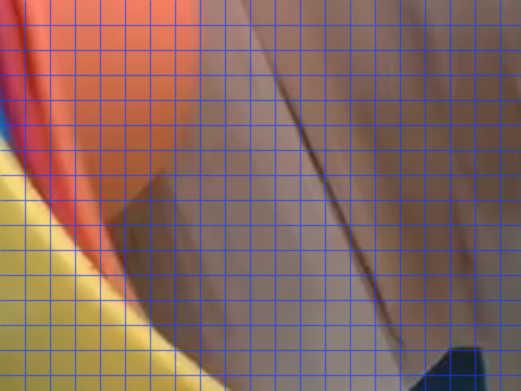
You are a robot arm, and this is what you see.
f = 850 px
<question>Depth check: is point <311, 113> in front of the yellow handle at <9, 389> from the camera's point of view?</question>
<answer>no</answer>
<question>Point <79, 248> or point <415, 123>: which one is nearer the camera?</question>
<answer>point <79, 248></answer>
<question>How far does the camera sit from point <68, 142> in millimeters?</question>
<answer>104</answer>
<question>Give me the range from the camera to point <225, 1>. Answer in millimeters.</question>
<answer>147</answer>
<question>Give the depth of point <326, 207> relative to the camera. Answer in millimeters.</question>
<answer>152</answer>
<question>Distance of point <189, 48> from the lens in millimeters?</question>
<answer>144</answer>
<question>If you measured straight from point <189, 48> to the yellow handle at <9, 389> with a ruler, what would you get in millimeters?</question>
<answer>64</answer>
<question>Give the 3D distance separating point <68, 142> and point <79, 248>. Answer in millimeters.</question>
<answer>14</answer>
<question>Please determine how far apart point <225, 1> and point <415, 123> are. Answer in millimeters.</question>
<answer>37</answer>
